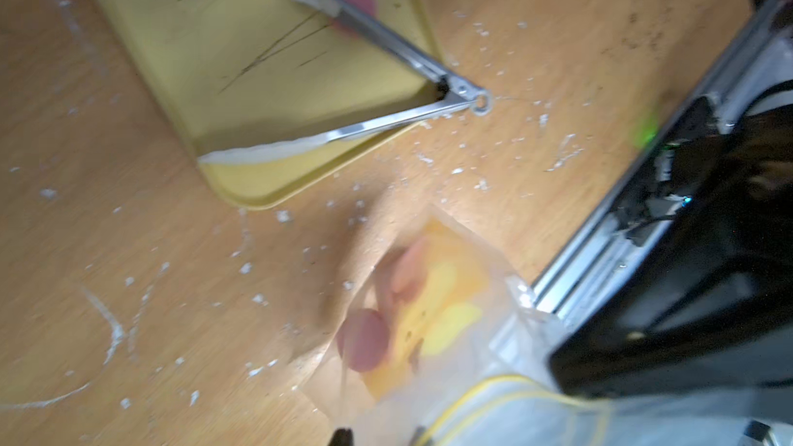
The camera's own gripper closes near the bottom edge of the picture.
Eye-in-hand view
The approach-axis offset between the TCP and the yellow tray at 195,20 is 22 cm.
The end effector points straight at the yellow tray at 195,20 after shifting 13 cm left and 13 cm up.
